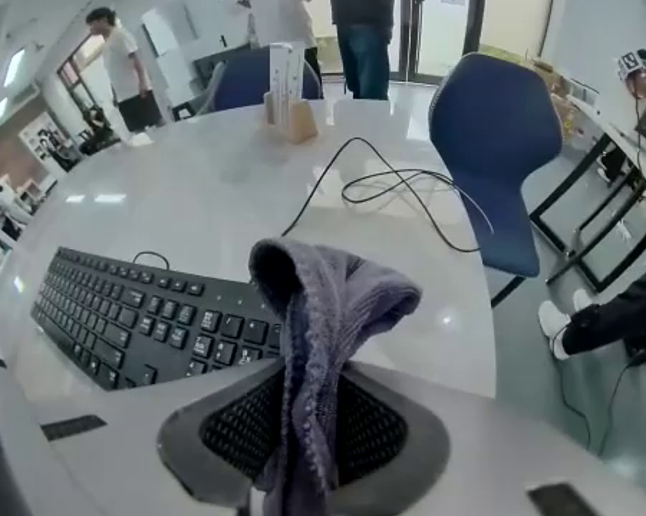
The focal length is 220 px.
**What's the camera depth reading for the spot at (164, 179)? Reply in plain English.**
I'd say 0.300 m.

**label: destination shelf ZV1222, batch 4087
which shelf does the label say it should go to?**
shelf ZV1222

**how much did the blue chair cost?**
can't tell from the photo

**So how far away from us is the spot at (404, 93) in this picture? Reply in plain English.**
Depth: 2.224 m.

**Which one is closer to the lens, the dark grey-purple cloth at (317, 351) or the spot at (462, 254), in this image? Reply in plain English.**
Looks like the dark grey-purple cloth at (317, 351).

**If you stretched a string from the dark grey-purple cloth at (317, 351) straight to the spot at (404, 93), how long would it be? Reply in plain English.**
approx 3.154 m

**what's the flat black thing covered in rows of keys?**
a computer keyboard

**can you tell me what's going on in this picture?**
a gripper is holding a cloth over a white table with a keyboard on it, with chairs and a few people in the room behind.

